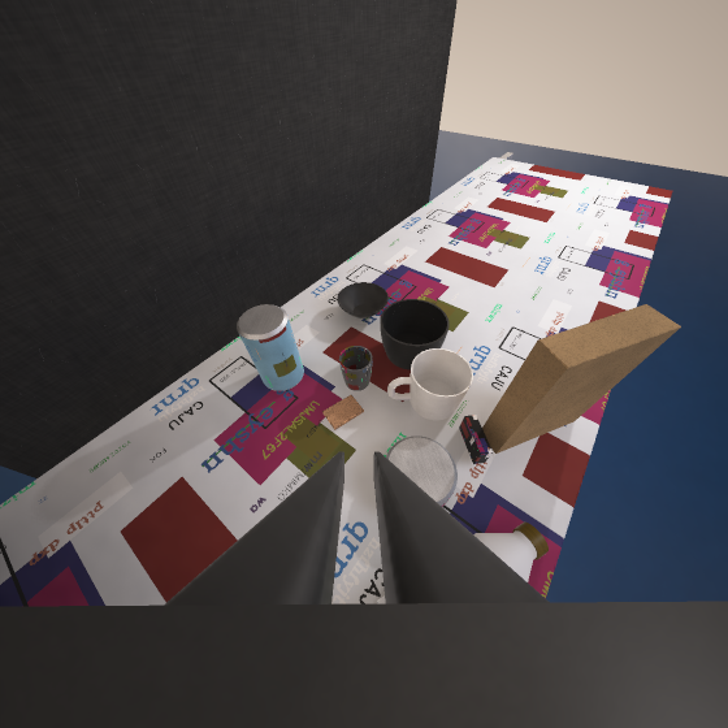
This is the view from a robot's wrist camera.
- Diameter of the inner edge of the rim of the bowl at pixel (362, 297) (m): 0.091
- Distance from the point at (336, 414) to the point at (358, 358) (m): 0.092
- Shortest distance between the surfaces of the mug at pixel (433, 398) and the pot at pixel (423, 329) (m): 0.008
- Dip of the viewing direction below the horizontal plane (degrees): 51
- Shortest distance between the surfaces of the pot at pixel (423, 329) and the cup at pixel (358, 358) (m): 0.032
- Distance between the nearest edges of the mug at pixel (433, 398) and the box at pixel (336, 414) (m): 0.043
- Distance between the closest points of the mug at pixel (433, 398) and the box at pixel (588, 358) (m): 0.037
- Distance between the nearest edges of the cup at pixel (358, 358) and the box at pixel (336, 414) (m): 0.010
